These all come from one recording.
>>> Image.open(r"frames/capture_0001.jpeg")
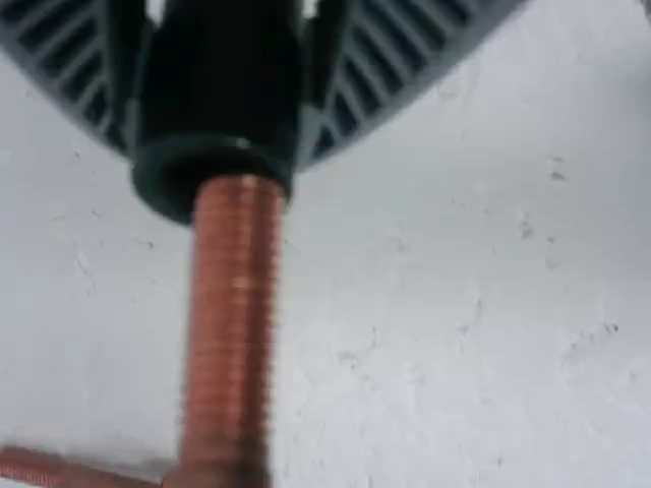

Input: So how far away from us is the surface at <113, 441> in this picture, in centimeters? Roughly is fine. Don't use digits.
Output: twenty-one centimetres
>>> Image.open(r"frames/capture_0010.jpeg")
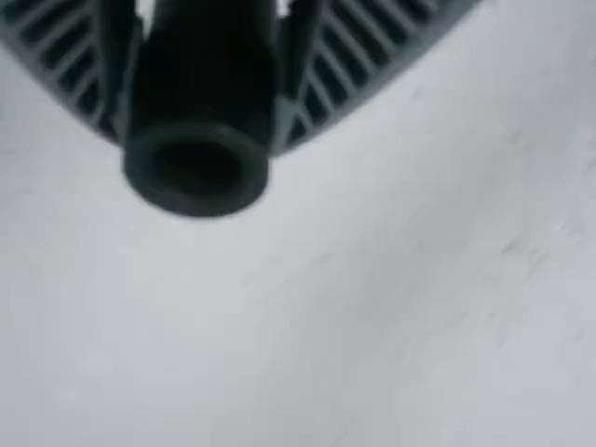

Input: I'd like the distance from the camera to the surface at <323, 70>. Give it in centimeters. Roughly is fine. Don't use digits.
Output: ten centimetres
